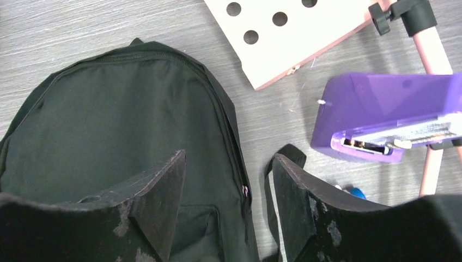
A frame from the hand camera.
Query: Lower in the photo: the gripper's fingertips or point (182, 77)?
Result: the gripper's fingertips
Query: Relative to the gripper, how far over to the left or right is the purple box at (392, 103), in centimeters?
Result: right by 12.9 centimeters
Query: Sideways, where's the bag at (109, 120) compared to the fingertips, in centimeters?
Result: left by 14.8 centimeters
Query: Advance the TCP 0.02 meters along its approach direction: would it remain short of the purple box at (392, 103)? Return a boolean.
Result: true
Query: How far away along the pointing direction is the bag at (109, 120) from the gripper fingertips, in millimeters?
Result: 110 millimeters
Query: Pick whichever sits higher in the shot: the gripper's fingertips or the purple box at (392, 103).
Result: the purple box at (392, 103)
